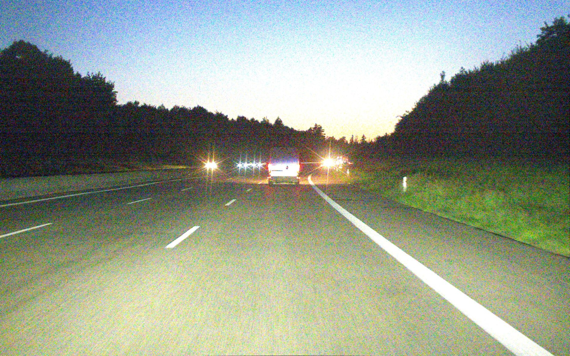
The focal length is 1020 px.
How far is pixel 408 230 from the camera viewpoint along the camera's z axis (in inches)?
899

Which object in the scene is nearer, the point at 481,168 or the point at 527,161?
the point at 527,161

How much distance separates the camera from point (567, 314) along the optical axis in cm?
1038

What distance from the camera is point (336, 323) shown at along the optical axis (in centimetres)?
961

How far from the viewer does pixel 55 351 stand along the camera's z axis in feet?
26.3

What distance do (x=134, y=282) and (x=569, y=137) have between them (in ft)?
104

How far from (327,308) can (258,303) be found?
762 millimetres

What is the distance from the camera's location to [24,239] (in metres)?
18.9

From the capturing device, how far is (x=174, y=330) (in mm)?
9044

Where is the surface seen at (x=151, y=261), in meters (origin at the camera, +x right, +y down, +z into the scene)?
(-1.94, 1.28, 15.00)

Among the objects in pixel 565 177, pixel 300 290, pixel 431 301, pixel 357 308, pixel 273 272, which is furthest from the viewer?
pixel 565 177

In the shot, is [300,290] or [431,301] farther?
[300,290]

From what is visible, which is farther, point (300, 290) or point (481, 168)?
point (481, 168)

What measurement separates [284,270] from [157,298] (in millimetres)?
3563

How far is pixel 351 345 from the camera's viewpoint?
27.6 feet

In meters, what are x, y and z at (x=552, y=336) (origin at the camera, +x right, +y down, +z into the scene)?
(2.40, 1.44, 9.05)

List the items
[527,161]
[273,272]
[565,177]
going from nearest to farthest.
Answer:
[273,272], [565,177], [527,161]

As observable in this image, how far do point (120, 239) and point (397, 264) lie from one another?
608cm

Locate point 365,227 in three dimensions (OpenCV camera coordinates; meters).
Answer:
(1.91, 1.23, 23.54)

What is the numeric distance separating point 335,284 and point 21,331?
479 cm

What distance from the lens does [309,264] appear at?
593 inches

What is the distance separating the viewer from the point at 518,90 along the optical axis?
250 feet

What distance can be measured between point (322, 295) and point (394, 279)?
196cm
